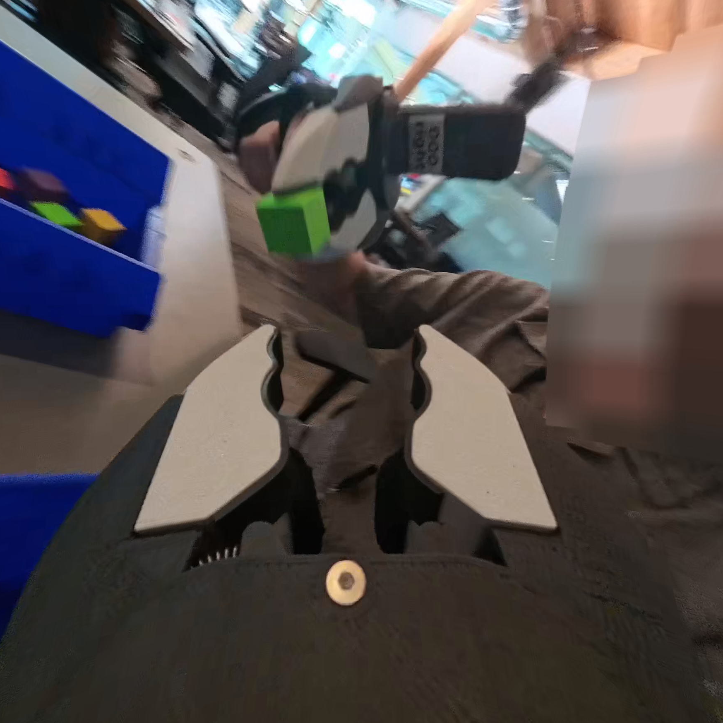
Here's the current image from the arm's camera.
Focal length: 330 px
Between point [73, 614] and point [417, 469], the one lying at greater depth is point [417, 469].
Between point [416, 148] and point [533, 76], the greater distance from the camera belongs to point [533, 76].
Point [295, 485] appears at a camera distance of 0.406 meters.
